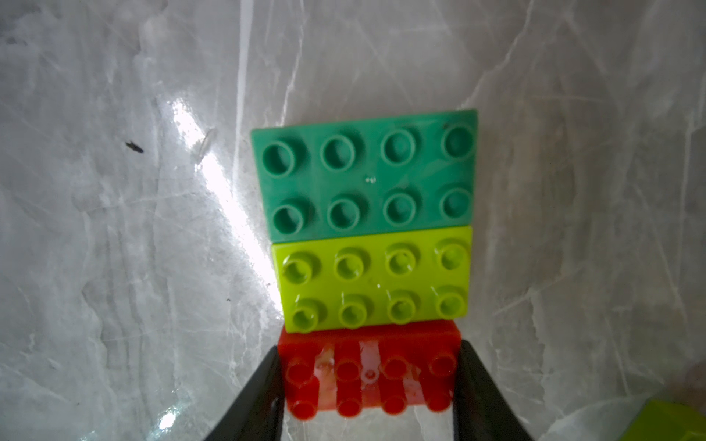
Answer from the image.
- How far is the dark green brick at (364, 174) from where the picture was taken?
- 6.9 centimeters
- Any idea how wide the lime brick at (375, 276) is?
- 2.9 centimeters
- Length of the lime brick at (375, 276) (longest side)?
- 6.0 centimeters
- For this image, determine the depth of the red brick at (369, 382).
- 8.6 centimeters
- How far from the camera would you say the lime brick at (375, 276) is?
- 7.7 centimeters
